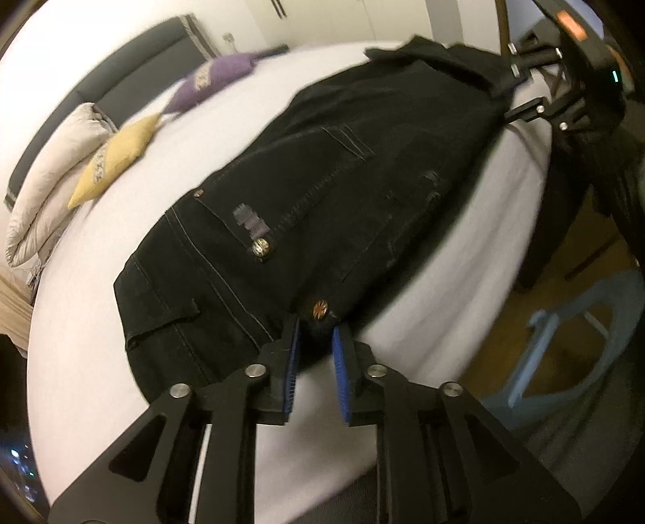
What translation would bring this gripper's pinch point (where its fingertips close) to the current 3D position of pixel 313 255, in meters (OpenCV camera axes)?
(-0.002, -0.042, 0.010)

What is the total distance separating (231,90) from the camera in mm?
793

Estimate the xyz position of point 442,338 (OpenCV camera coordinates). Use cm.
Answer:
(6.5, 3.6, 11.3)

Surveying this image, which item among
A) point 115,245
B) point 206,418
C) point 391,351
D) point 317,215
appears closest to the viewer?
point 206,418

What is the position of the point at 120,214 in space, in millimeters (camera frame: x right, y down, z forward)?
(-529, -144, 515)

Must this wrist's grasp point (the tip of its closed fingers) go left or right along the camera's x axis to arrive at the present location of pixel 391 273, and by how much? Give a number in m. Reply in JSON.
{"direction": "right", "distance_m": 0.040}

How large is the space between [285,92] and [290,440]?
2.286ft

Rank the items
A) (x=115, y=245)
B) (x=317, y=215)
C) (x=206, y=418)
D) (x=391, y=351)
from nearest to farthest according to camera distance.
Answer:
(x=206, y=418), (x=391, y=351), (x=317, y=215), (x=115, y=245)

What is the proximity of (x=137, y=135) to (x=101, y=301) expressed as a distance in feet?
2.666

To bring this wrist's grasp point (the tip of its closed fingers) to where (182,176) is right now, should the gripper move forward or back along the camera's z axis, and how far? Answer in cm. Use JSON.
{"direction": "forward", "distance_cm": 32.2}

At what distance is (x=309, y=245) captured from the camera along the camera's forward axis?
0.473ft

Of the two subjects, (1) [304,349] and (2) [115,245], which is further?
(2) [115,245]

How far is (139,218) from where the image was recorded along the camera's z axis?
1.443ft

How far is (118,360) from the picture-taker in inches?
10.27

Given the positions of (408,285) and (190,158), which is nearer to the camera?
(408,285)

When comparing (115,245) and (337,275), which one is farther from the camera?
(115,245)

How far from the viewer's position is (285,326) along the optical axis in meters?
0.112

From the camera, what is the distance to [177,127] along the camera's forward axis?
772mm

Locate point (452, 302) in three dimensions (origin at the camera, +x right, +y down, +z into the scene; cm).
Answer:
(7.2, 1.8, 11.8)

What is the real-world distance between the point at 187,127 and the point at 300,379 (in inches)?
36.10

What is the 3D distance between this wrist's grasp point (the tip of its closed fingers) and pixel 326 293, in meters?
0.023

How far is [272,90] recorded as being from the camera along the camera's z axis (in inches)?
23.13

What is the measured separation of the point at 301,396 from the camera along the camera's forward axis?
0.107 meters

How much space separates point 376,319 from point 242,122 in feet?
1.852

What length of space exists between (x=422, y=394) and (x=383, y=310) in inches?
2.20

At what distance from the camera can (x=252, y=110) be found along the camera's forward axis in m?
0.531

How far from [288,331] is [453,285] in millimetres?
90
